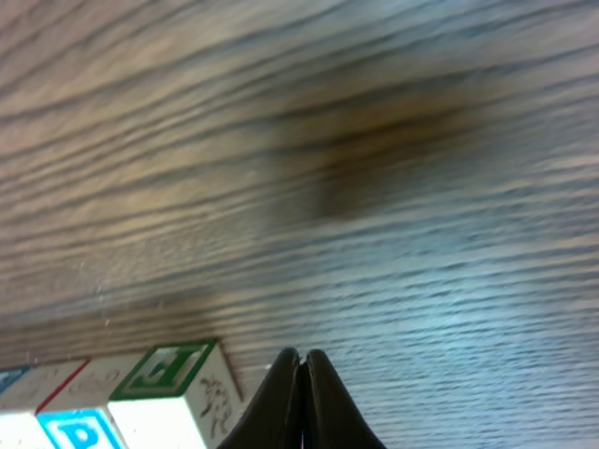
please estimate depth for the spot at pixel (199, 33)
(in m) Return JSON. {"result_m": 0.113}
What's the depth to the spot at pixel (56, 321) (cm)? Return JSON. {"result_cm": 16.3}
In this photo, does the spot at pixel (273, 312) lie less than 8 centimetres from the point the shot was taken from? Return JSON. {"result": false}
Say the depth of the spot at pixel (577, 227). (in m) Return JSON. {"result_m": 0.110}
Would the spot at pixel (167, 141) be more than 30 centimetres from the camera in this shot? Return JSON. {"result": false}
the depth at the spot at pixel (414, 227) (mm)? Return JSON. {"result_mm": 119}
